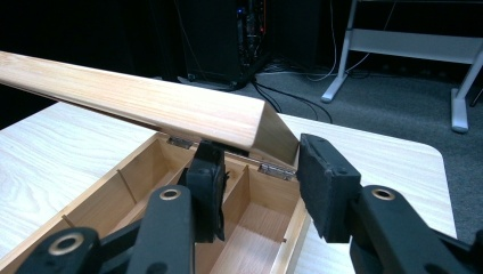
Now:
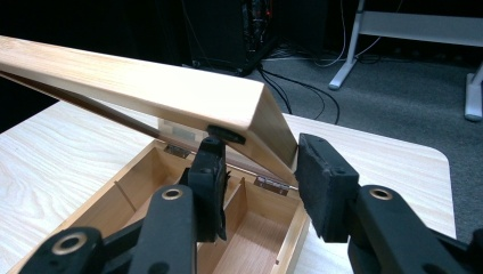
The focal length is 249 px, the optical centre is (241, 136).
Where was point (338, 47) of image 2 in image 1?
[330, 62]
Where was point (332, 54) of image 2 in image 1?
[323, 69]
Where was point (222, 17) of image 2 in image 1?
[218, 32]
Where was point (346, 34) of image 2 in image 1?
[337, 50]
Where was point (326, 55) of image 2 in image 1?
[318, 70]
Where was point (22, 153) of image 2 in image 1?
[17, 151]
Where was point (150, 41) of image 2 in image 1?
[147, 53]
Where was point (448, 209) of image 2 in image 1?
[445, 199]
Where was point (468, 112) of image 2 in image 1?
[455, 124]
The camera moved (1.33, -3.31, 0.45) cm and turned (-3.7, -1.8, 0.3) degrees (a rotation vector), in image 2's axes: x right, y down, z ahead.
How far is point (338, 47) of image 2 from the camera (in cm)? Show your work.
Match in image 1: (330, 62)
Lens distortion: small
With the camera's turn undone = (330, 62) rotated by (3.7, 1.8, -0.3) degrees = (341, 43)
Shift in y = 43 - 47 = -4 px, too small to triangulate
Depth by eye ≈ 211.9 cm
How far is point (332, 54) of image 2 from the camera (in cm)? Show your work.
Match in image 1: (323, 69)
Lens distortion: small
With the camera's turn undone = (323, 69) rotated by (3.7, 1.8, -0.3) degrees = (333, 50)
Shift in y = 50 - 54 = -4 px, too small to triangulate
Depth by eye ≈ 210.4 cm
